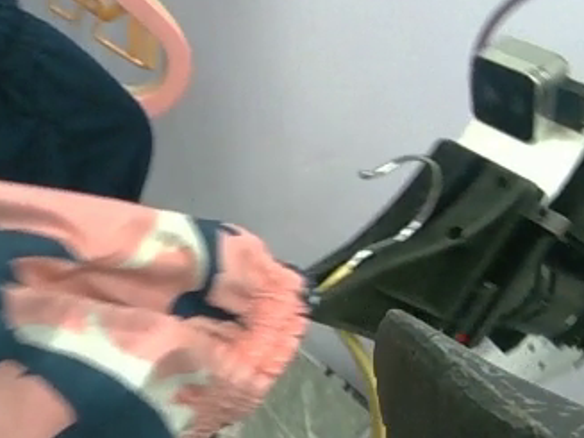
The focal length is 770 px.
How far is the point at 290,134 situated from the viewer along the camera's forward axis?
999 mm

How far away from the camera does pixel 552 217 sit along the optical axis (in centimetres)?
39.2

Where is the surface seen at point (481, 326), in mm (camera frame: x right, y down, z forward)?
(92, 54, 401)

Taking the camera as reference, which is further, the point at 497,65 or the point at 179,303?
the point at 497,65

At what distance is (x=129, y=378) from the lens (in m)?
0.264

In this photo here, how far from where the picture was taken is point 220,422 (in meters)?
0.313

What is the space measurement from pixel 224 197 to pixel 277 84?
0.180 m

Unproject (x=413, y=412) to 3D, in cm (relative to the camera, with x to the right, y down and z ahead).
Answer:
(1.9, 3.0, 12.5)

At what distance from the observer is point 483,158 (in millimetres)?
400

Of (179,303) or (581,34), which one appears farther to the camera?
(581,34)

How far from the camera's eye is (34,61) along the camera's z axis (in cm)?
36.1

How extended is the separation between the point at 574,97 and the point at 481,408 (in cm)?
33.0

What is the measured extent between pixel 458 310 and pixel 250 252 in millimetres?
131

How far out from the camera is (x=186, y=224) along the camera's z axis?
0.952 feet

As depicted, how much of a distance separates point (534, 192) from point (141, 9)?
26.2 cm

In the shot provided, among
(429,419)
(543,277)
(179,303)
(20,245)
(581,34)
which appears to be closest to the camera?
(429,419)

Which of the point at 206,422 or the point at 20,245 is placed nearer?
the point at 20,245

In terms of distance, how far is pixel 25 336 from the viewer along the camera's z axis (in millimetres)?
245

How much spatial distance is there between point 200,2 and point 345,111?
24.4 centimetres

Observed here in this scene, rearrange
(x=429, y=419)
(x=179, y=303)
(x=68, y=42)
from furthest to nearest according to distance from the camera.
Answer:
1. (x=68, y=42)
2. (x=179, y=303)
3. (x=429, y=419)

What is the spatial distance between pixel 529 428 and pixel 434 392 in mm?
24

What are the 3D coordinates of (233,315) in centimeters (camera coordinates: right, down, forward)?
(-2.4, 3.9, 30.8)

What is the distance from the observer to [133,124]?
0.409 m
